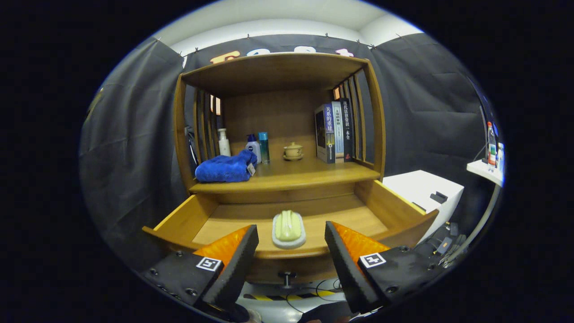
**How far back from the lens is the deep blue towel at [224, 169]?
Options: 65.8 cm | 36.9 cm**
36.9 cm

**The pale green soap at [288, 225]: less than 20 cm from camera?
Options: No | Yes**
No

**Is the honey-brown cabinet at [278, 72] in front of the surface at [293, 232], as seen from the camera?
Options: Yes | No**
No

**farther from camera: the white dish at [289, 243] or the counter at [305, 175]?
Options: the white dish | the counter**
the counter

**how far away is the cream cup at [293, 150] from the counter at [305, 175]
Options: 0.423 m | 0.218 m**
0.218 m

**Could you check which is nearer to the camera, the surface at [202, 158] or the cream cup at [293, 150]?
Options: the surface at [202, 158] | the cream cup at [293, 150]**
the surface at [202, 158]

